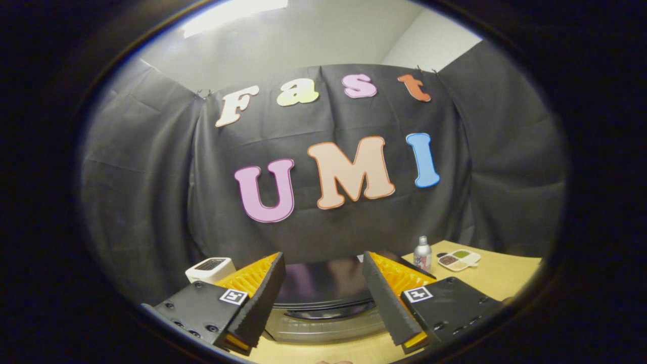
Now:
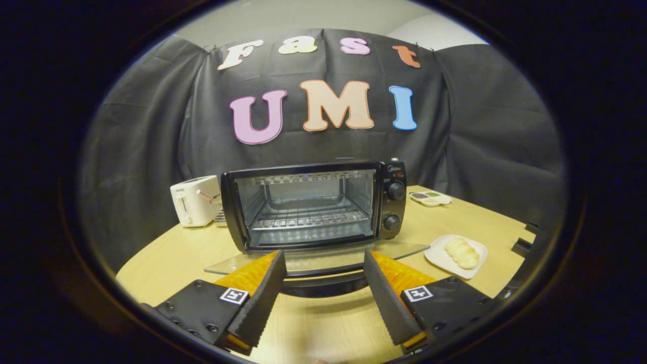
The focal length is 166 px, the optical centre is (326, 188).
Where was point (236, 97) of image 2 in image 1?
[239, 166]
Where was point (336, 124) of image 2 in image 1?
[354, 197]
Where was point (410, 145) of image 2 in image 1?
[435, 201]
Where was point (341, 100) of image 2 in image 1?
[356, 166]
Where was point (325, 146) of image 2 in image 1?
[344, 222]
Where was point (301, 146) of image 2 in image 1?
[317, 224]
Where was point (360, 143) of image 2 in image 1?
[381, 213]
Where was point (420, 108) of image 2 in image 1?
[440, 154]
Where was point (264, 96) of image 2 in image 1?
[269, 166]
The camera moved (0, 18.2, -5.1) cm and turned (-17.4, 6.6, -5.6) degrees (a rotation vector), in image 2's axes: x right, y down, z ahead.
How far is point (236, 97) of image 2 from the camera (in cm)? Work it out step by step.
Match in image 1: (239, 166)
Lens distortion: too large to triangulate
Depth by eye ≈ 64.2 cm
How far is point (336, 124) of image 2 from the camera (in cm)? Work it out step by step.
Match in image 1: (354, 197)
Lens distortion: too large to triangulate
Depth by eye ≈ 74.9 cm
